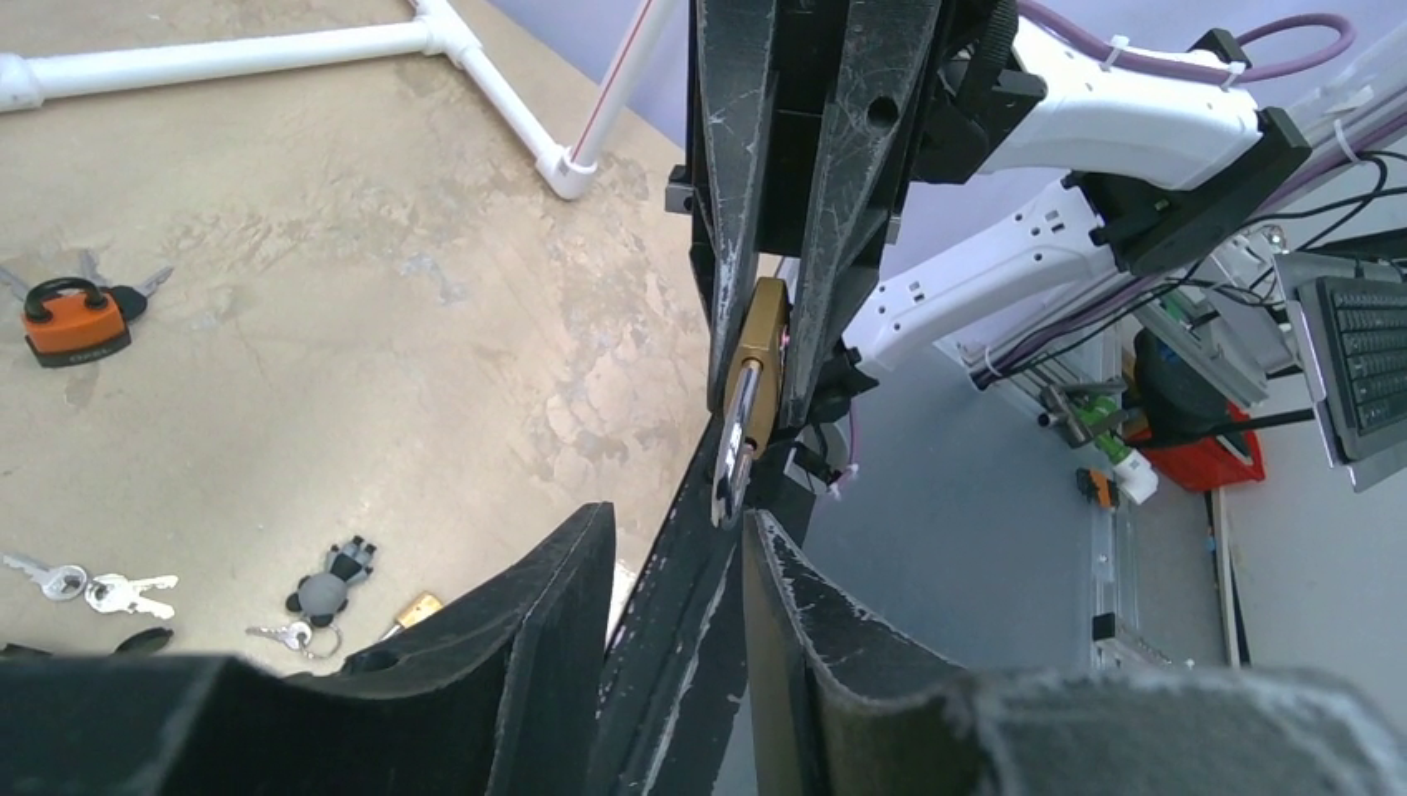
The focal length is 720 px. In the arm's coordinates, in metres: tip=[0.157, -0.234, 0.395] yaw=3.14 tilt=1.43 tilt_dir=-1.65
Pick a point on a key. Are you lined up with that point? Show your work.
Key: pixel (60, 581)
Going straight down, the gripper lands at: (404, 739)
Offset right in the image ≈ -0.192 m
Offset up in the image ≈ 0.066 m
Image right, in the arm's axes = (cos(yaw), sin(yaw)) = (cos(3.14), sin(3.14)) = (-1.000, 0.002)
Image up, in the arm's axes = (-sin(yaw), cos(yaw)) = (-0.002, -1.000)
Move = offset right × image right + offset up × image up = -0.192 × (-1.000, 0.002) + 0.066 × (-0.002, -1.000) = (0.192, -0.066) m
New position = tip + move = (0.157, -0.234) + (0.192, -0.066) = (0.349, -0.300) m
Length of the move = √(0.192² + (-0.066)²) = 0.203 m
Lined up (within 0.02 m)? 0.203 ≥ 0.02, so no
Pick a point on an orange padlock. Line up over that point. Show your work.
Orange padlock: pixel (75, 324)
Going straight down, the gripper lands at: (404, 739)
Offset right in the image ≈ -0.232 m
Offset up in the image ≈ 0.199 m
Image right, in the arm's axes = (cos(yaw), sin(yaw)) = (cos(3.14), sin(3.14)) = (-1.000, 0.002)
Image up, in the arm's axes = (-sin(yaw), cos(yaw)) = (-0.002, -1.000)
Move = offset right × image right + offset up × image up = -0.232 × (-1.000, 0.002) + 0.199 × (-0.002, -1.000) = (0.232, -0.199) m
New position = tip + move = (0.157, -0.234) + (0.232, -0.199) = (0.389, -0.433) m
Length of the move = √(0.232² + (-0.199)²) = 0.306 m
Lined up before moving (within 0.02 m)? 0.306 ≥ 0.02, so no
